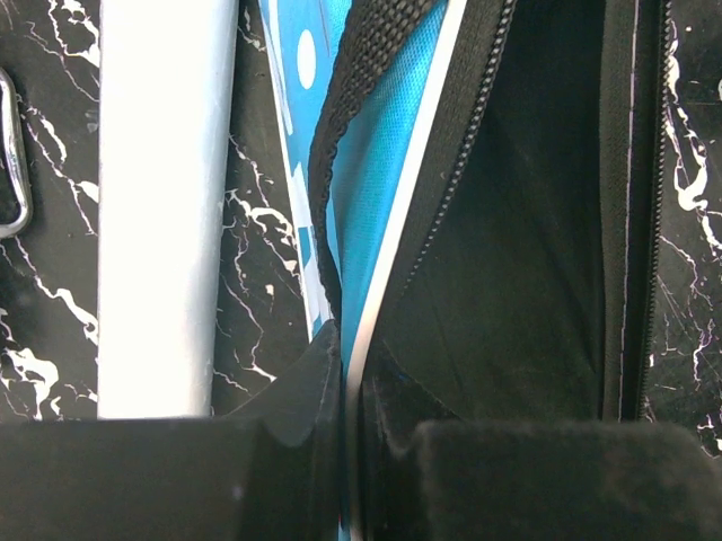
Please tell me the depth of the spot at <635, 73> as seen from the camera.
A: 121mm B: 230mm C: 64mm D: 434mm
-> A
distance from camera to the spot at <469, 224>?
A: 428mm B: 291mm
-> B
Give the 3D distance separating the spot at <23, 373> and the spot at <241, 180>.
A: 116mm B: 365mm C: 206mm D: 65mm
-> C
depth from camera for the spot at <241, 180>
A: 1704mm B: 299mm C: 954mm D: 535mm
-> B
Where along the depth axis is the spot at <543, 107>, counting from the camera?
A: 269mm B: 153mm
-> A
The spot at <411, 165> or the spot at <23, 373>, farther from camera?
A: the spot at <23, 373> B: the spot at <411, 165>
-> A
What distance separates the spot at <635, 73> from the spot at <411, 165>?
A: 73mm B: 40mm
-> A
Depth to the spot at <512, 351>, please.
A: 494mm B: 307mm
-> B
